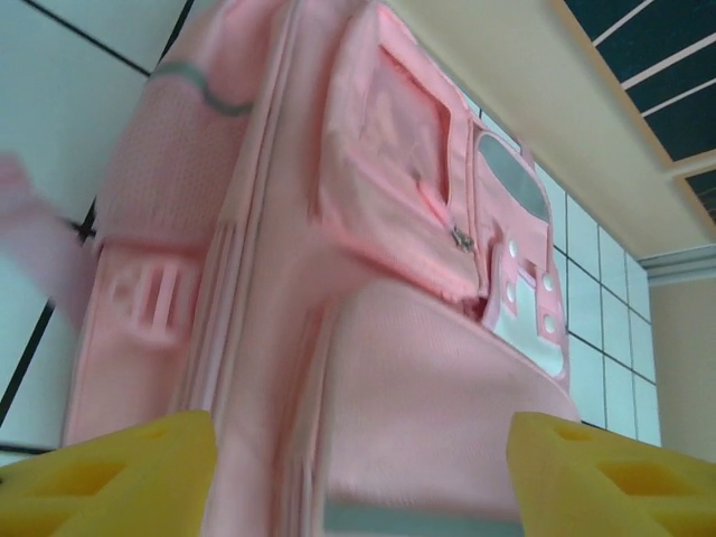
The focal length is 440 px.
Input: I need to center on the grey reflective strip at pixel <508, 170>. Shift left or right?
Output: Right.
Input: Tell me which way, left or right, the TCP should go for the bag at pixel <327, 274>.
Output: Left.
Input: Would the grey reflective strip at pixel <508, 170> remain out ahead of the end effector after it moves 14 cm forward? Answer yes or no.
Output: Yes.
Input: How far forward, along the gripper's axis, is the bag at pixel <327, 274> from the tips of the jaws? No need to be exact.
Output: Roughly 10 cm.
